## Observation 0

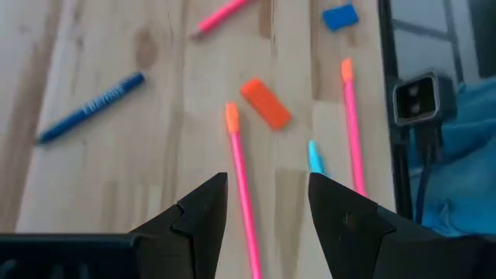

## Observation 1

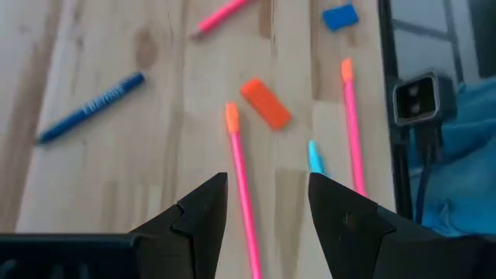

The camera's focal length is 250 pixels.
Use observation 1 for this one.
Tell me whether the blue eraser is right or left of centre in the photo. right
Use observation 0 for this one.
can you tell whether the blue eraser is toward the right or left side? right
